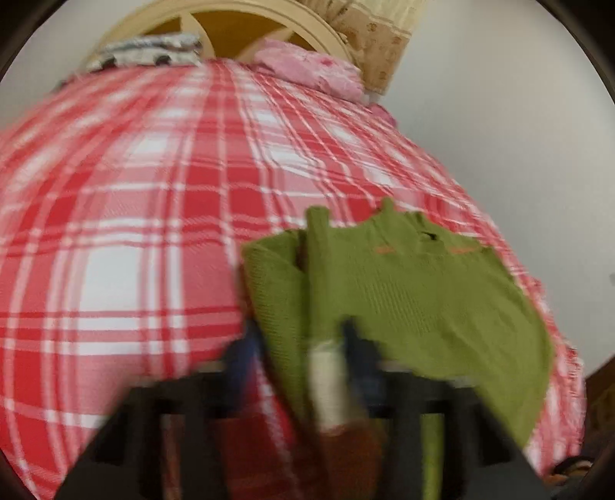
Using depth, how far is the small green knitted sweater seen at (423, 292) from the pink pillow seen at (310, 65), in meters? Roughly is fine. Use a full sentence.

Between the small green knitted sweater seen at (423, 292) and the pink pillow seen at (310, 65), the distance is 1.06 m.

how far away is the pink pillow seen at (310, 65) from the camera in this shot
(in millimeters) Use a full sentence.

The depth of the pink pillow seen at (310, 65) is 761 mm.

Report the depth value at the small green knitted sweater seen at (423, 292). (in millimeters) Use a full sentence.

In camera coordinates, the small green knitted sweater seen at (423, 292) has a depth of 170 mm.

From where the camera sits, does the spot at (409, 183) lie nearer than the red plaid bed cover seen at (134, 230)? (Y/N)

N

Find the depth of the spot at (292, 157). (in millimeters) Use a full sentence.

Measured from the camera, the spot at (292, 157) is 253 mm away.

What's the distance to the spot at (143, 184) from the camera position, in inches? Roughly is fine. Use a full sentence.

Along the camera's viewing axis, the spot at (143, 184) is 6 in out.

